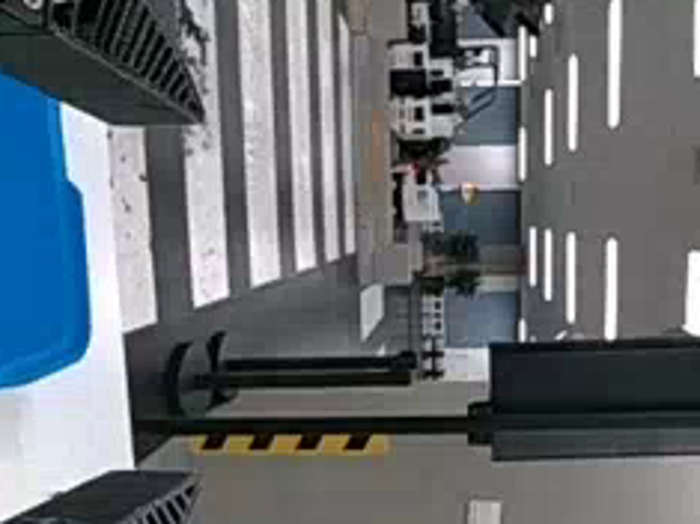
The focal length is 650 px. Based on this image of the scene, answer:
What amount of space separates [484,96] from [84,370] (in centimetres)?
1168.5

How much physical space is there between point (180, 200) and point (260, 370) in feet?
2.64

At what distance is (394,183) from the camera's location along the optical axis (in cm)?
968.9

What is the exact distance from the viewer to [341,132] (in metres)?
6.04

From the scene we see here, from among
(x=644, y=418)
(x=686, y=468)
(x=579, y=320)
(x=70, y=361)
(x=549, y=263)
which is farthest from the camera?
(x=549, y=263)

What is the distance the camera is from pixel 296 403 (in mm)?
2835

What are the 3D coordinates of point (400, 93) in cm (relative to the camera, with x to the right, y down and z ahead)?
(77.1, -247.4, 961.6)

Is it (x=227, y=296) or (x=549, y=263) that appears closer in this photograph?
(x=227, y=296)

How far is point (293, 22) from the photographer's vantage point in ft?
14.59

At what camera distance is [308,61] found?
486.7 centimetres

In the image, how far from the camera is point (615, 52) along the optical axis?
20.669 ft

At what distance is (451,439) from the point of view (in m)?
2.44

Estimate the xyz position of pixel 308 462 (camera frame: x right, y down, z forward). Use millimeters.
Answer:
(-159, 793, 2536)

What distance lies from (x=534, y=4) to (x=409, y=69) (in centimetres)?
301.8

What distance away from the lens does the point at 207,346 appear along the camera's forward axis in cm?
287.0

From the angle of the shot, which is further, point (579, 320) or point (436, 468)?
point (579, 320)

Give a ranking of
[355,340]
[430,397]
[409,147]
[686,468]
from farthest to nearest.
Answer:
[409,147] → [355,340] → [430,397] → [686,468]

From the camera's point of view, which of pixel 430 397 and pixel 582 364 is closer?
pixel 582 364

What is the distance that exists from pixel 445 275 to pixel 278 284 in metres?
8.34

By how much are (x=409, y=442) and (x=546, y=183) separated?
7724 millimetres

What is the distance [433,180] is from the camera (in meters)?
10.11

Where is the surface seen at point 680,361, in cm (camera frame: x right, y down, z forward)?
(90.3, 27.2, 165.1)

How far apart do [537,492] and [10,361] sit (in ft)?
7.65
